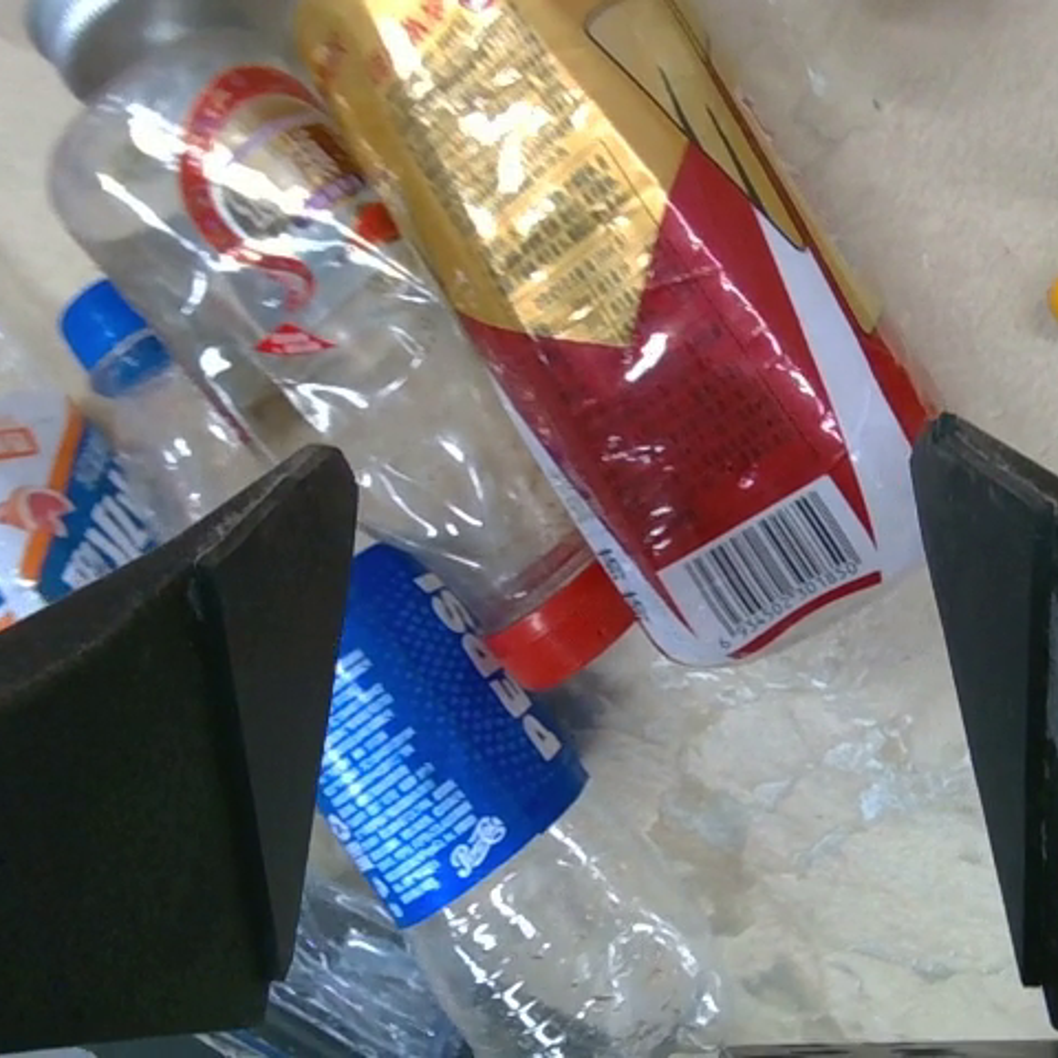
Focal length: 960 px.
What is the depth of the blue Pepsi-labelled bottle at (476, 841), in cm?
22.4
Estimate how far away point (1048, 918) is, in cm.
9.3
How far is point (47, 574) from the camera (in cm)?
23.1
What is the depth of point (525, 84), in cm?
17.4
